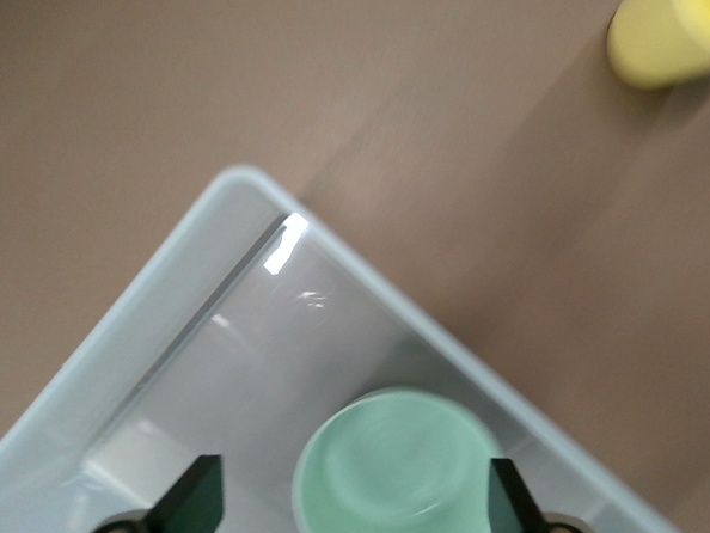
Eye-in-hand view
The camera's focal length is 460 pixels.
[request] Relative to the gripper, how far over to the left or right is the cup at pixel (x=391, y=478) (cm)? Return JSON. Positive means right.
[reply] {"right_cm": 1.4}
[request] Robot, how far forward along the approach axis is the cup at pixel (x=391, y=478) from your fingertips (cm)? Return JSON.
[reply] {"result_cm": 14.1}
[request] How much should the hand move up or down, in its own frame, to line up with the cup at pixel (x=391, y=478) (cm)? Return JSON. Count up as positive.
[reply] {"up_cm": -7.6}
